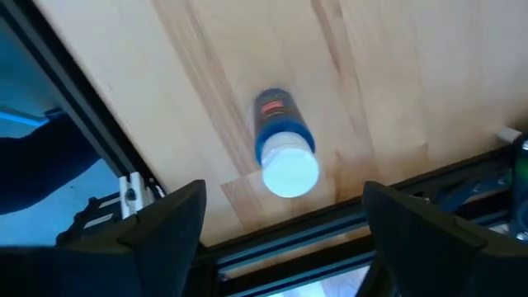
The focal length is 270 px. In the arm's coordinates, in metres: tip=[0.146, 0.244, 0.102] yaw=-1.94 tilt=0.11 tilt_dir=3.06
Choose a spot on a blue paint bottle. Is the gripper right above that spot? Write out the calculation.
Blue paint bottle: pixel (285, 143)
Spot straight below the gripper: (284, 171)
Gap right in the image: about 0.000 m
Gap up in the image: about 0.010 m
Image right, in the arm's axes = (cos(yaw), sin(yaw)) = (cos(-1.94), sin(-1.94)) = (-0.361, -0.933)
Image up, in the arm's axes = (-sin(yaw), cos(yaw)) = (0.933, -0.361)
Move = gap right * image right + gap up * image up = 0.000 * (-0.361, -0.933) + 0.010 * (0.933, -0.361) = (0.009, -0.004) m
Target = tip + move = (0.146, 0.244) + (0.009, -0.004) = (0.155, 0.240) m
Length of the move = sqrt(0.009^2 + (-0.004)^2) = 0.010 m
Lined up (within 0.02 m)? 0.010 < 0.02, so yes
